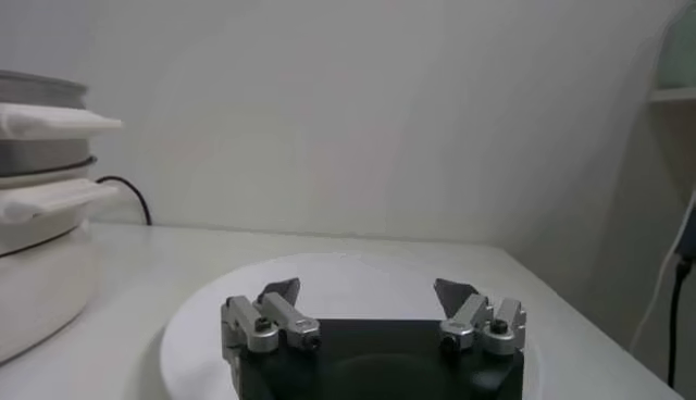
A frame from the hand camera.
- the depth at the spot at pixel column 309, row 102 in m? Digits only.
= 0.591
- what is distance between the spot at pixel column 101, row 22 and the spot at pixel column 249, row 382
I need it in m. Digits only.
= 0.677
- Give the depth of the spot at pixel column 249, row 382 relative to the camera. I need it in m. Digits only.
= 0.127
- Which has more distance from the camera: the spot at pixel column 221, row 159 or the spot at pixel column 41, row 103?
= spot at pixel column 221, row 159
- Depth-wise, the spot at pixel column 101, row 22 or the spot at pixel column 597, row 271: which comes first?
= spot at pixel column 101, row 22
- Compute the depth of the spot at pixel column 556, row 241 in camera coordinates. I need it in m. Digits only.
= 0.646
